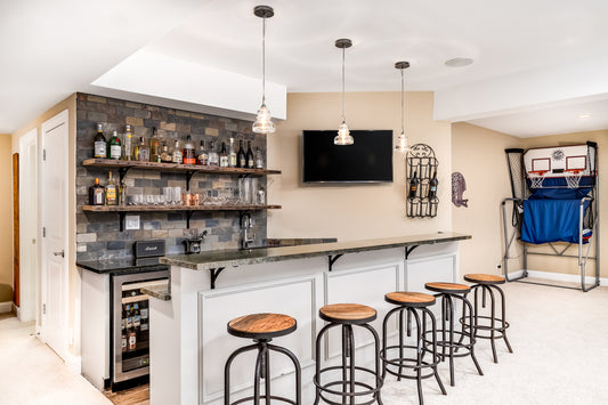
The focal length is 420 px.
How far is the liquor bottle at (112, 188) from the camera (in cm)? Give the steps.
Opposite edges: (111, 171), (111, 205)
Actual size: about 28.1 cm
Size in the image = 205 - 171 = 34 px
Depth = focal length * actual size / size in the image = 420 * 28.1 / 34 = 347.1 cm
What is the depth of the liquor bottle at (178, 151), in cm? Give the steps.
Opposite edges: (177, 139), (177, 163)
Actual size: about 22.1 cm
Size in the image = 163 - 139 = 24 px
Depth = focal length * actual size / size in the image = 420 * 22.1 / 24 = 386.8 cm
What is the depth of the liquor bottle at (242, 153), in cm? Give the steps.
Opposite edges: (241, 139), (241, 167)
Actual size: about 29.6 cm
Size in the image = 167 - 139 = 28 px
Depth = focal length * actual size / size in the image = 420 * 29.6 / 28 = 444.0 cm
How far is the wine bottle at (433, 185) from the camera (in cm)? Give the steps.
Opposite edges: (435, 170), (431, 199)
Actual size: about 33.5 cm
Size in the image = sqrt((435 - 431)^2 + (199 - 170)^2) = 29 px
Depth = focal length * actual size / size in the image = 420 * 33.5 / 29 = 485.2 cm
